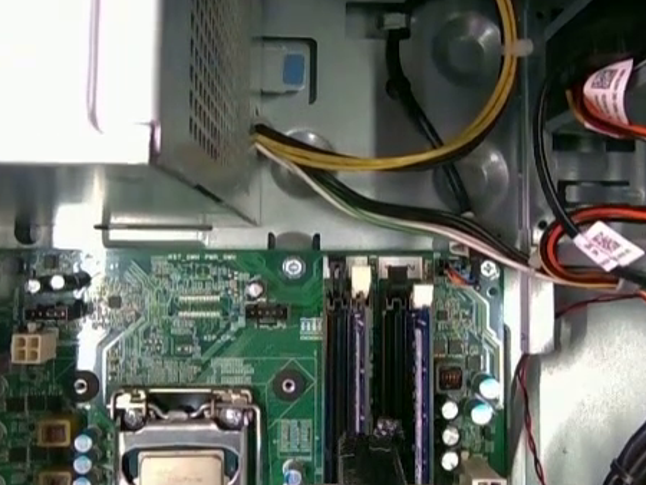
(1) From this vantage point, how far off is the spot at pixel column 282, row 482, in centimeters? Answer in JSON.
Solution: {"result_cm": 20.8}
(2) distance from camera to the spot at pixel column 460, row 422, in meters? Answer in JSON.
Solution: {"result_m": 0.204}
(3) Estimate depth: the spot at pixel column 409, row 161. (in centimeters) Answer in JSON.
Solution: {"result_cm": 18.5}
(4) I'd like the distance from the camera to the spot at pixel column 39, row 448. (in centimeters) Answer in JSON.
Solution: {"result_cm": 20.6}
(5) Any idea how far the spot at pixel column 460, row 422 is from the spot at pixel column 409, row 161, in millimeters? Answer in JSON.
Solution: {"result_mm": 95}
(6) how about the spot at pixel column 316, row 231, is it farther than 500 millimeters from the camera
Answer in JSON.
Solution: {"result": false}
